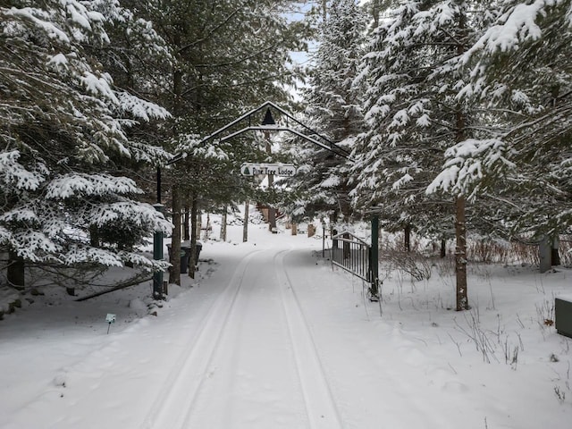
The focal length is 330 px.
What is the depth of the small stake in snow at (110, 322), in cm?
558.6
